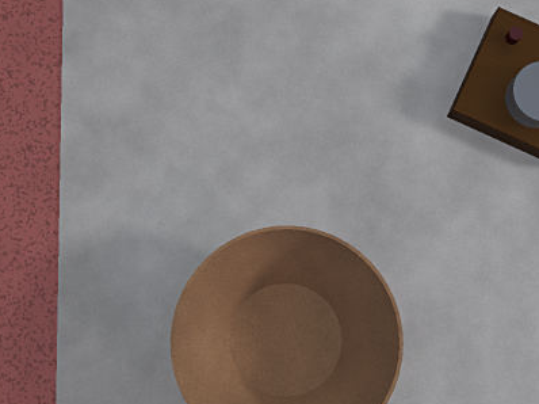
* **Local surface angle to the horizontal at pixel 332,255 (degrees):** 59
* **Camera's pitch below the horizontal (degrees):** 82
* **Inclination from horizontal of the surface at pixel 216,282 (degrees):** 58
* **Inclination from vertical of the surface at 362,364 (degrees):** 34
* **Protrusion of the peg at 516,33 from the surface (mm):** 9
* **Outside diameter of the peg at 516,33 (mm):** 8
